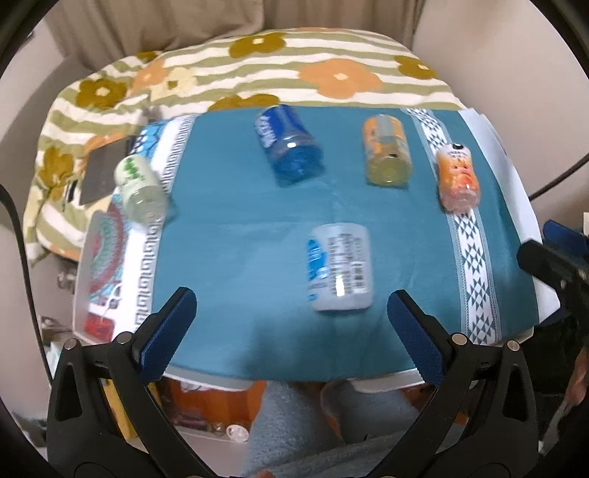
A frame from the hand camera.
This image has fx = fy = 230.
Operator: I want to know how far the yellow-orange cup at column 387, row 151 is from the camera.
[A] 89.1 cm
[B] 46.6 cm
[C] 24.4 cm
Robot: [C] 24.4 cm
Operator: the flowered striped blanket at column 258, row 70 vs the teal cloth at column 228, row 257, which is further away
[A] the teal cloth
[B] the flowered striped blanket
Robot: [B] the flowered striped blanket
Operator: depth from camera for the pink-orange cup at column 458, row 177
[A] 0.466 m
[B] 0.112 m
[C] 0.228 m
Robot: [C] 0.228 m
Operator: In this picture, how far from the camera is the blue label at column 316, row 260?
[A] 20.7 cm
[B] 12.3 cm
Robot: [A] 20.7 cm
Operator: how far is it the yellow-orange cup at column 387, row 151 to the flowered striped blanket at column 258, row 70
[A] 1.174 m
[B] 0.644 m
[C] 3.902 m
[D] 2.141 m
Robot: [B] 0.644 m
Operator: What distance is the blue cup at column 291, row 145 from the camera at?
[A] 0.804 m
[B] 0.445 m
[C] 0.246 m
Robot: [C] 0.246 m
